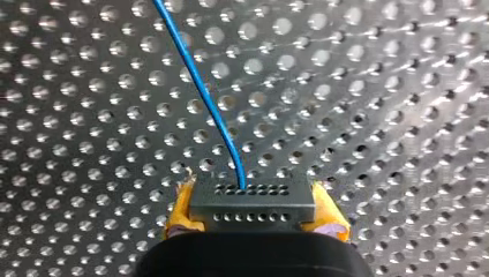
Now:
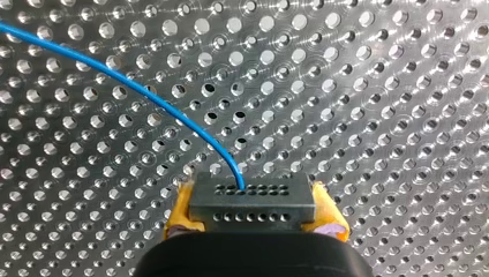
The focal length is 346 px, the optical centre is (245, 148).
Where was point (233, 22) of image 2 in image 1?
out of view
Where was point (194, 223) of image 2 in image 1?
moved
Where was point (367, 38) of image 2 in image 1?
out of view
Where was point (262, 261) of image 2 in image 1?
on the gripper
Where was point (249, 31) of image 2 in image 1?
out of view
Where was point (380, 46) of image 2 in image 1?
out of view
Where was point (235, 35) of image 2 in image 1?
out of view
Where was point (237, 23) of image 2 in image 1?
out of view
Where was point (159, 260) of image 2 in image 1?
on the gripper
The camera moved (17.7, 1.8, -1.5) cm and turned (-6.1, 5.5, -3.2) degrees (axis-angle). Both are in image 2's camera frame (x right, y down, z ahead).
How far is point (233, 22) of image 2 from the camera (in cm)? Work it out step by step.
In image 1: out of view, so can't triangulate
Depth by eye ≈ 21.5 cm
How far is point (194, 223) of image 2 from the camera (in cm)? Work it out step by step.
In image 1: it moved, so can't triangulate
Depth by eye ≈ 11.7 cm
